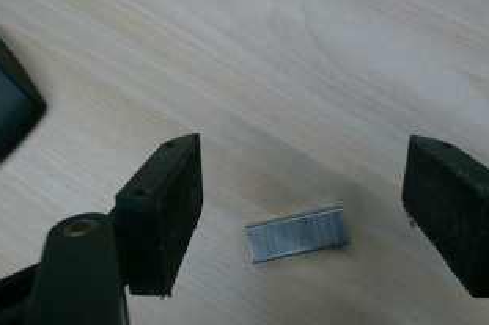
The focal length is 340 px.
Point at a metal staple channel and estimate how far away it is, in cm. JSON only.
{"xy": [283, 237], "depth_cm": 11.5}
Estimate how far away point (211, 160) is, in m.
0.131
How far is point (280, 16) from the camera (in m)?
0.135
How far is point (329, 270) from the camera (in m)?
0.122
